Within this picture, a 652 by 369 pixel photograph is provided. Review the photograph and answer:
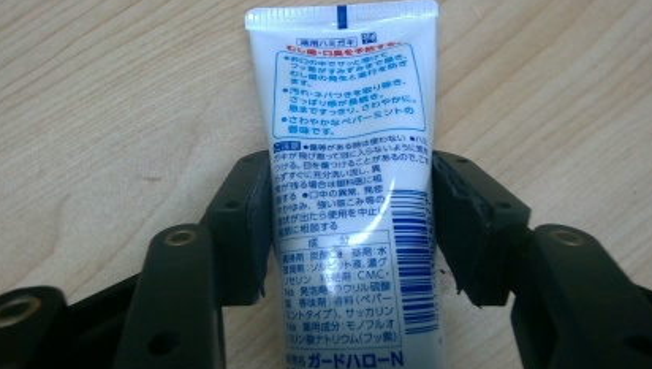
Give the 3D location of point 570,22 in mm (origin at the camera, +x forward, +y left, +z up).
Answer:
(120, -86, 57)

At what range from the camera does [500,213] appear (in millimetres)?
69

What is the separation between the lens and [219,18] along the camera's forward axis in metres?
0.120

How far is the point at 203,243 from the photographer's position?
2.73 inches

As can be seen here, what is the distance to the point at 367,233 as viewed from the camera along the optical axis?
8.3 centimetres

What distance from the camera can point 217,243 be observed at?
74 millimetres

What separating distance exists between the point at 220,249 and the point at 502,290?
0.063 metres

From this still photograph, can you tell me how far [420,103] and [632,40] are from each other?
9.1 cm

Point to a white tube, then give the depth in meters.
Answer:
[347,174], 0.087 meters

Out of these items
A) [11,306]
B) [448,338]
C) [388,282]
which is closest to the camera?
[11,306]

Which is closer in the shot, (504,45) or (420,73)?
(420,73)

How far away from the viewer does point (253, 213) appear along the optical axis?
0.249 ft

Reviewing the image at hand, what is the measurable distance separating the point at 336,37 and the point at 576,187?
0.301 feet

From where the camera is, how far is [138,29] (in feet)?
0.390

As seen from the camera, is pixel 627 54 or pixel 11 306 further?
pixel 627 54

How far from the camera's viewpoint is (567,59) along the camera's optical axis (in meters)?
0.118

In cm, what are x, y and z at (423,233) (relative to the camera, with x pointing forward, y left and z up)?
(8.5, -2.4, -1.2)

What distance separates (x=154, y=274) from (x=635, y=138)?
148 mm
